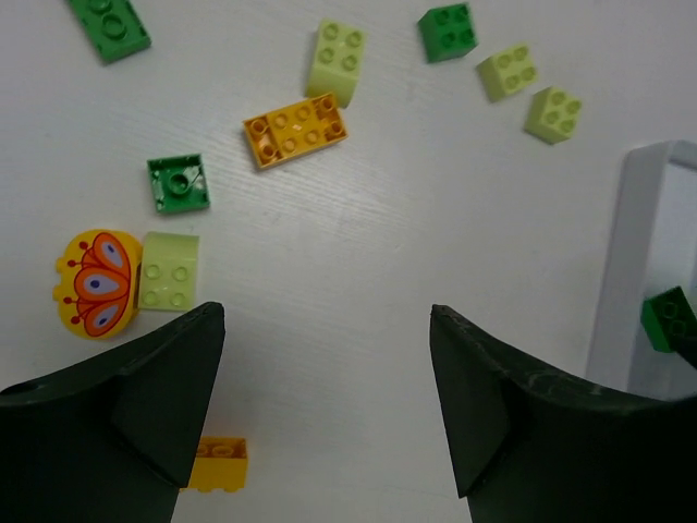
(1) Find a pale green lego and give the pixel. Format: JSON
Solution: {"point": [169, 271]}
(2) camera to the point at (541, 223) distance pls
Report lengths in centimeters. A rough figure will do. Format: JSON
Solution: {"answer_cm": 35}
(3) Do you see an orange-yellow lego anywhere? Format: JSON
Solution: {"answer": true}
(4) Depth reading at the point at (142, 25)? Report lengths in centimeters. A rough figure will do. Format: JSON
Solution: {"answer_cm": 26}
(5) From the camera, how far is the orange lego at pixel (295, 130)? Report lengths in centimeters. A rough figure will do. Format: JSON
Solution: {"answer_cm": 28}
